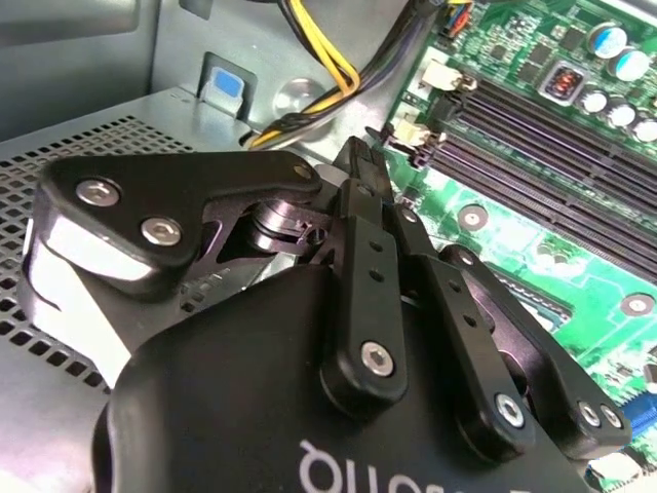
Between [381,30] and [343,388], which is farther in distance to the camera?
[381,30]

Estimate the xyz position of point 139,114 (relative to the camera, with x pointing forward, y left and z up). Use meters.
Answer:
(0.159, 0.073, 0.051)

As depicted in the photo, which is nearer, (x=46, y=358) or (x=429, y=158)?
(x=46, y=358)

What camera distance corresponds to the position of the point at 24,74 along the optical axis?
14.3 centimetres

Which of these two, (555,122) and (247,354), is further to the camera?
(555,122)

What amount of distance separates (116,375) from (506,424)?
66mm

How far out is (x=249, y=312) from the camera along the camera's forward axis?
0.242 ft

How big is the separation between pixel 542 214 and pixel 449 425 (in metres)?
0.110

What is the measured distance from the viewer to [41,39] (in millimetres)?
135

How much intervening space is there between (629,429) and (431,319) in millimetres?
53

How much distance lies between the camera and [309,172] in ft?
0.407

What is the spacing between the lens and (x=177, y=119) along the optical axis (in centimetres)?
16.7

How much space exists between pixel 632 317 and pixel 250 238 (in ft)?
0.528

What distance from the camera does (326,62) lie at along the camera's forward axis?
4.17 inches

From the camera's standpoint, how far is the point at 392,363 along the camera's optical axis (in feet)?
0.232

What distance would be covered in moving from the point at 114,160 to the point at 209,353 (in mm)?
45

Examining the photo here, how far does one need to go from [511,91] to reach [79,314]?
5.54 inches

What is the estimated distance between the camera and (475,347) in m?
0.083

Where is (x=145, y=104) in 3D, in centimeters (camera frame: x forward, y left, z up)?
(16.6, 7.4, 5.8)

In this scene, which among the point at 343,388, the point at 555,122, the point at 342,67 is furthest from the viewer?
the point at 555,122

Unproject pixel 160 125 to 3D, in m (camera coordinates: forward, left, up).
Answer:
(0.159, 0.065, 0.047)

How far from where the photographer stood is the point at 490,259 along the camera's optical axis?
0.572 ft

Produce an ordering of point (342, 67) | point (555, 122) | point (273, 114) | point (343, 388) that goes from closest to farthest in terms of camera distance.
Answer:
point (343, 388) < point (342, 67) < point (555, 122) < point (273, 114)
